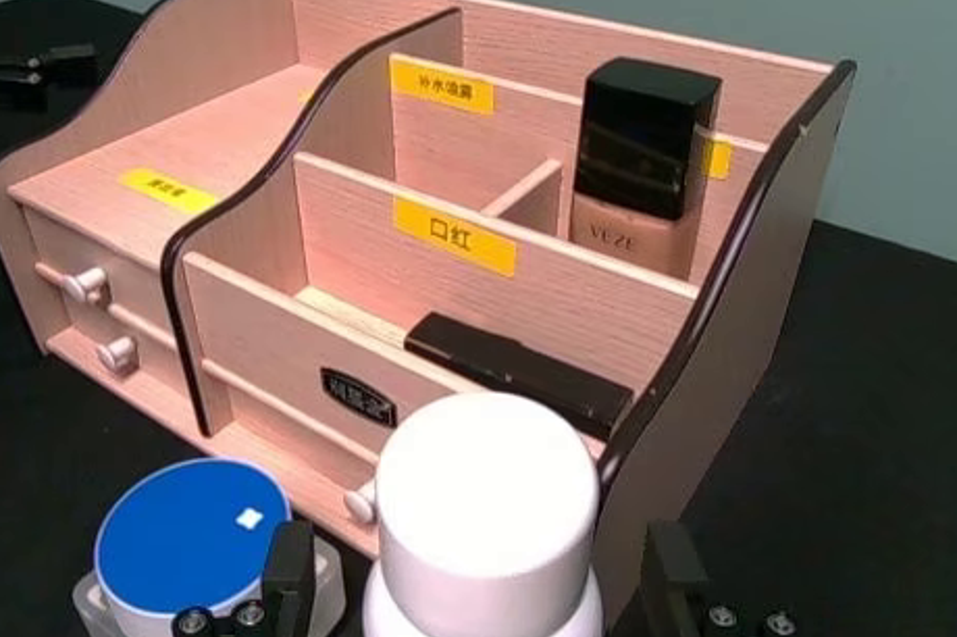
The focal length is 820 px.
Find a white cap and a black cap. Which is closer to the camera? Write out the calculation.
White cap: pixel (485, 477), depth ≈ 14.3 cm
Black cap: pixel (643, 109), depth ≈ 24.6 cm
Compare the depths: 14.3 < 24.6
Answer: white cap
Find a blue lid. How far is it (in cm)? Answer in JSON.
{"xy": [186, 540], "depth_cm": 22.6}
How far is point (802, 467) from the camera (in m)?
0.31
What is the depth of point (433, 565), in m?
0.12
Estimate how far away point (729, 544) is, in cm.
28.6
